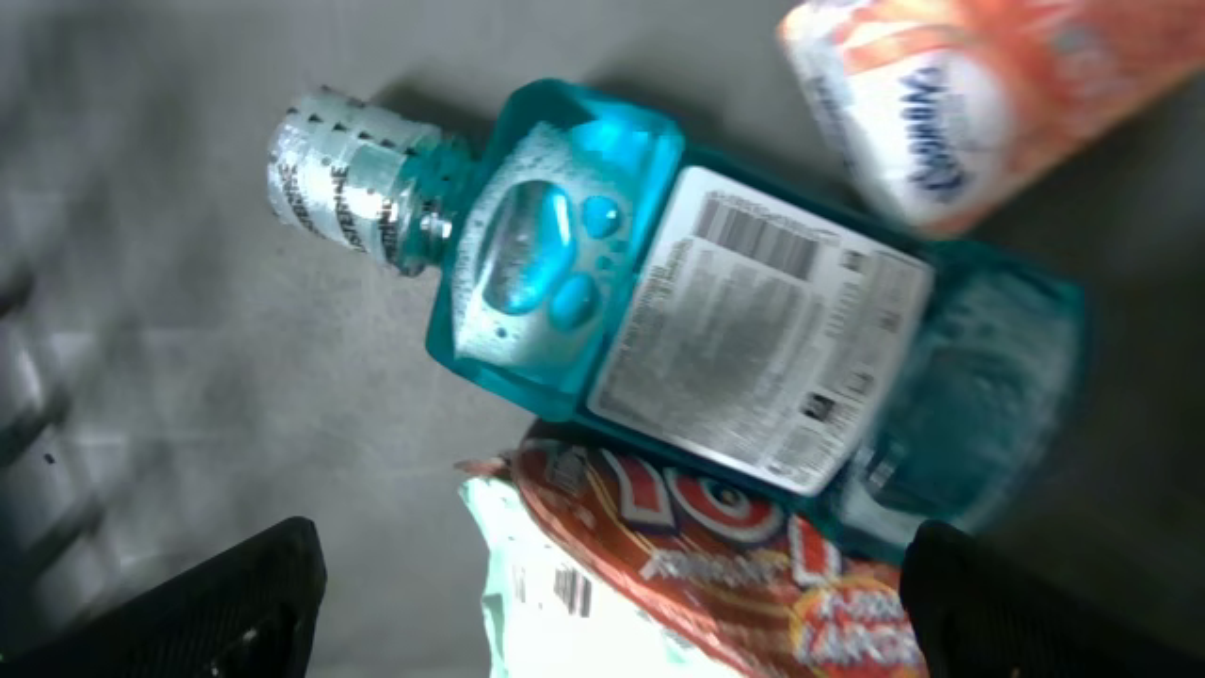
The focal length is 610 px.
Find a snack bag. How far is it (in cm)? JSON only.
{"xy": [725, 565], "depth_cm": 13.2}
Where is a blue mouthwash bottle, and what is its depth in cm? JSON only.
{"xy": [835, 360], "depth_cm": 12.7}
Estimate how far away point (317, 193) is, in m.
0.124
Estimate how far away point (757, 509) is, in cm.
14.1
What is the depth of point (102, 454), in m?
0.181
